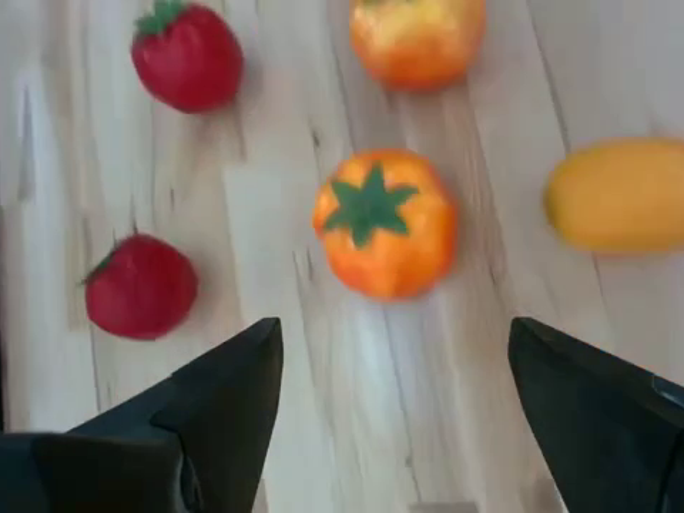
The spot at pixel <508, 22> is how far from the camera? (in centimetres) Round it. About 28 centimetres from the camera.
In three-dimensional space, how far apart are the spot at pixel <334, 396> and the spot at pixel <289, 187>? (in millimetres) About 140 millimetres.
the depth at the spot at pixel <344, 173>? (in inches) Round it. It's about 9 inches away.
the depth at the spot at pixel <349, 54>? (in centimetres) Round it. The camera is 31 centimetres from the spot at pixel <349, 54>.
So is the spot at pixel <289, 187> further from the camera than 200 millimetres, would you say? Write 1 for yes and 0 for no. 1
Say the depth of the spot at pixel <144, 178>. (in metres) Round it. The camera is 0.36 metres from the spot at pixel <144, 178>.
